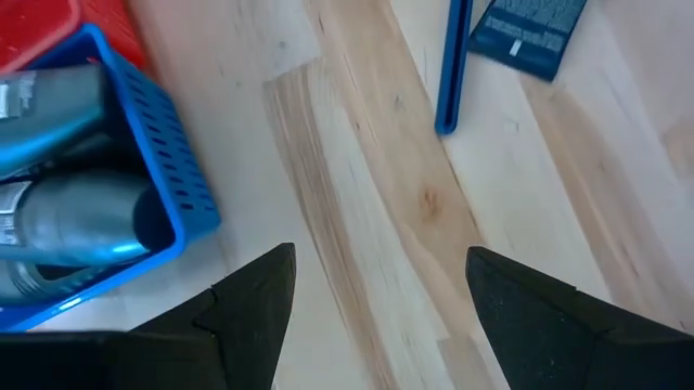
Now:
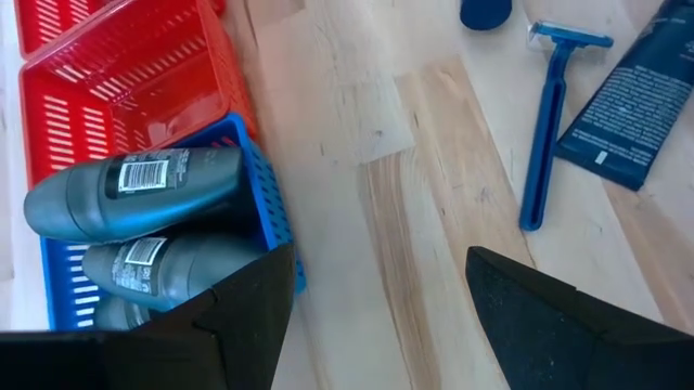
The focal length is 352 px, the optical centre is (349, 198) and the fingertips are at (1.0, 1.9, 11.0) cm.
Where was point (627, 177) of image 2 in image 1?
[541, 67]
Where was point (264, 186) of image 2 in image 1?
[146, 112]
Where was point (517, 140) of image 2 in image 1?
[430, 37]
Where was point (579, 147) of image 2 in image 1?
[493, 39]
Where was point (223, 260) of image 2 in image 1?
[101, 200]
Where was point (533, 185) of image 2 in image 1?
[447, 86]
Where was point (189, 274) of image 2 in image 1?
[58, 219]
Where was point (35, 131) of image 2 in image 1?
out of view
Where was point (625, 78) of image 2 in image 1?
out of view
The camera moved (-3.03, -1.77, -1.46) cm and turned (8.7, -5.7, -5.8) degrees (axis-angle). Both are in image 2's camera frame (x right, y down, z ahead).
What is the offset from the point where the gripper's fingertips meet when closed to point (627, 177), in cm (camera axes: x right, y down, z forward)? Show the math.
In image 1: (541, 67)
Lens distortion: small
Without the rotation = (541, 67) rotated by (-8.7, 5.7, 5.8) degrees = (590, 141)
Shift in x = 590 − 627 = -37 px
Pixels from centre = 590 − 349 = 241 px
Depth = (focal length × move right − pixels from centre × move ahead) ÷ shift = (352 × (-3.03) − 241 × (-1.46)) ÷ (-37) = (-1066.56 − (-351.86)) ÷ (-37) = -714.7 ÷ (-37) = 19.3 cm
Right of the camera ≈ 15.4 cm
Down from the camera ≈ -1.2 cm
Offset = (right, down, depth) − fingertips = (15.4, -1.2, 19.3) − (1.0, 1.9, 11.0) = (14.4, -3.1, 8.3) cm
Between the fingers? no
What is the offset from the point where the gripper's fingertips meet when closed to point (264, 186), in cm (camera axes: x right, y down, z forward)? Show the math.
In image 1: (146, 112)
Lens distortion: small
Without the rotation = (146, 112) rotated by (-8.7, 5.7, 5.8) degrees = (201, 153)
Shift in x = 201 − 264 = -63 px
Pixels from centre = 201 − 349 = -148 px
Depth = (focal length × move right − pixels from centre × move ahead) ÷ shift = (352 × (-3.03) − (-148) × (-1.46)) ÷ (-63) = (-1066.56 − 216.08) ÷ (-63) = -1282.64 ÷ (-63) = 20.4 cm
Right of the camera = (x − centre x) × depth ÷ focal length = (264 − 349) × 20.4 ÷ 352 = -4.9 cm
Down from the camera = (y − centre y) × depth ÷ focal length = (186 − 198) × 20.4 ÷ 352 = -0.7 cm
Offset = (right, down, depth) − fingertips = (-4.9, -0.7, 20.4) − (1.0, 1.9, 11.0) = (-5.9, -2.6, 9.4) cm
Between the fingers? no
